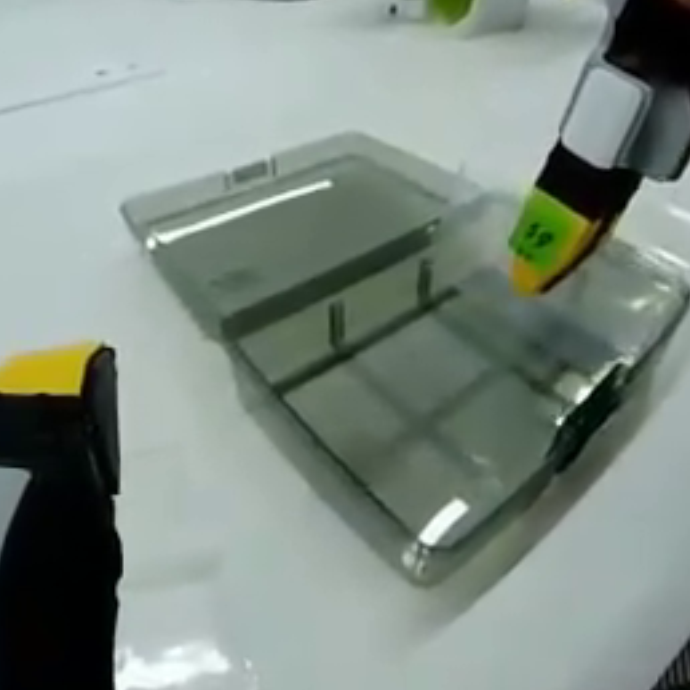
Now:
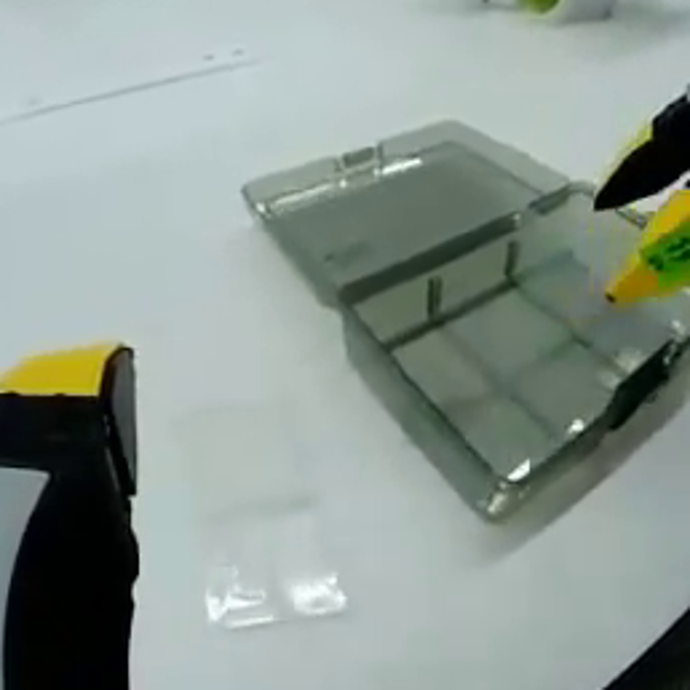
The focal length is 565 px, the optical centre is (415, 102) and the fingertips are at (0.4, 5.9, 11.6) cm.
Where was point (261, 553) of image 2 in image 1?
[155, 631]
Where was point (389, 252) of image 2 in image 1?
[284, 276]
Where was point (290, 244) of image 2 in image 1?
[172, 270]
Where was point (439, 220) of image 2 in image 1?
[342, 239]
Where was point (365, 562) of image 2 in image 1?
[277, 639]
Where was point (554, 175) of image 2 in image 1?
[465, 183]
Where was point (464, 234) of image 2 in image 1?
[368, 252]
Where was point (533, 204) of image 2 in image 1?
[444, 217]
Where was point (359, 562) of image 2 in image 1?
[271, 639]
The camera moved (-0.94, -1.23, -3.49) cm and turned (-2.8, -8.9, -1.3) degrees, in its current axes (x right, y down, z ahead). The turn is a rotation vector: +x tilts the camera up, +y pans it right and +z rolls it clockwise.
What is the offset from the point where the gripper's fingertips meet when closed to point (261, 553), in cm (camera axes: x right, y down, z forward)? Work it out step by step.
Match in image 1: (155, 631)
Lens distortion: too large to triangulate
Estimated depth: about 15.6 cm
Right of the camera: about -5.8 cm
Down from the camera: about 17.0 cm
From the fingertips = (right, down, depth) - fingertips = (-5.8, 17.0, 15.6) - (0.4, 5.9, 11.6) = (-6.2, 11.1, 4.0) cm
Between the fingers? no
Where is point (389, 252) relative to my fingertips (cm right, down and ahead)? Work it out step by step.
Match in image 1: (284, 276)
Lens distortion: too large to triangulate
Estimated depth: about 28.1 cm
Right of the camera: about -1.3 cm
Down from the camera: about 7.7 cm
From the fingertips = (right, down, depth) - fingertips = (-1.3, 7.7, 28.1) - (0.4, 5.9, 11.6) = (-1.7, 1.8, 16.5) cm
Between the fingers? no
